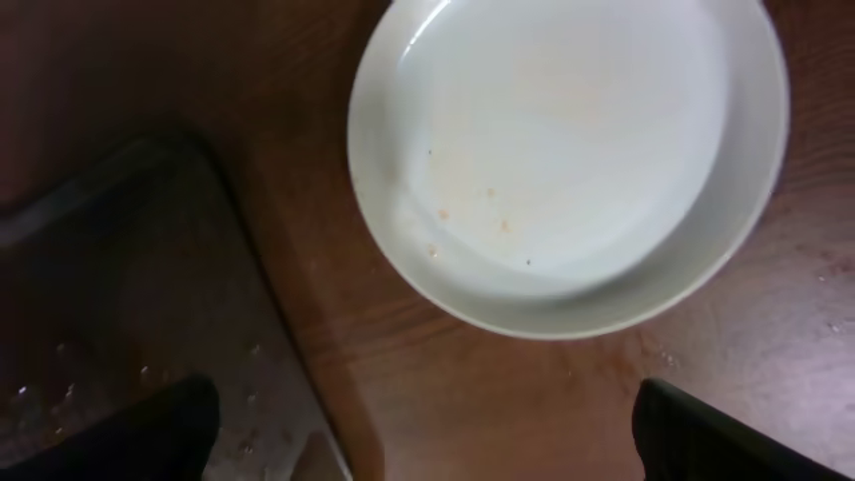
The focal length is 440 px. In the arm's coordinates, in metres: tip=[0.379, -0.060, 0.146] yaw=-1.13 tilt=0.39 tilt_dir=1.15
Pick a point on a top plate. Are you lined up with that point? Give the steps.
Top plate: at (575, 148)
Going straight down, the gripper lands at: (495, 269)
Error right in the image ≈ 0.037 m
Error up in the image ≈ 0.063 m
Image right, in the arm's axes = (cos(yaw), sin(yaw)) = (cos(-1.13), sin(-1.13)) = (0.427, -0.904)
Image up, in the arm's axes = (-sin(yaw), cos(yaw)) = (0.904, 0.427)
Move = error right × image right + error up × image up = 0.037 × (0.427, -0.904) + 0.063 × (0.904, 0.427) = (0.073, -0.007) m
Goal = tip + move = (0.379, -0.060) + (0.073, -0.007) = (0.452, -0.067) m
Length of the move = √(0.073² + (-0.007)²) = 0.073 m
Lined up (within 0.02 m)? 0.073 ≥ 0.02, so no
